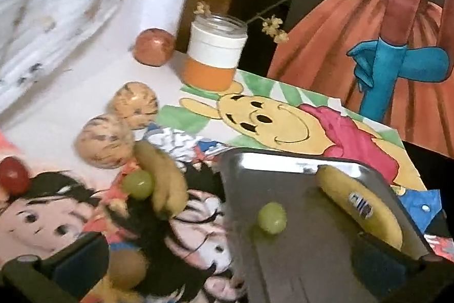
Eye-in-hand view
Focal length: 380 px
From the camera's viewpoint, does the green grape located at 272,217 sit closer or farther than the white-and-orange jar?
Closer.
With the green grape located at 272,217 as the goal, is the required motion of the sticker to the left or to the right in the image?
Left.
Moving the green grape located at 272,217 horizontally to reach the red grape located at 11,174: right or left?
Left.
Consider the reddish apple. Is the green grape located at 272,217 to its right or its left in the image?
Right.
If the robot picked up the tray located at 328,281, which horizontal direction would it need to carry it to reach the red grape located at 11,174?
Left.
